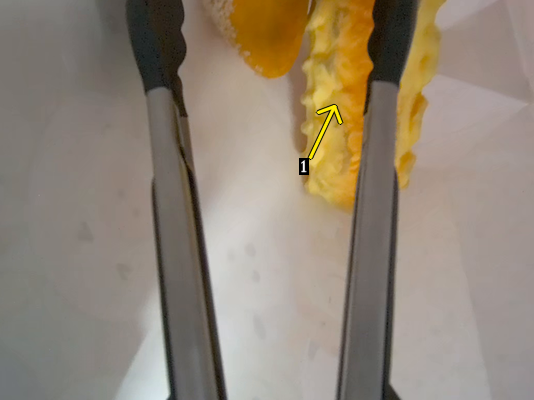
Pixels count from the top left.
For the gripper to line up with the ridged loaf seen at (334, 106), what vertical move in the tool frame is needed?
Up: 1.9 inches
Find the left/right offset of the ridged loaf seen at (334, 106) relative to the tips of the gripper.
Right: 1.0 inches
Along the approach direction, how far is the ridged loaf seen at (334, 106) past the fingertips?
About 4.4 inches
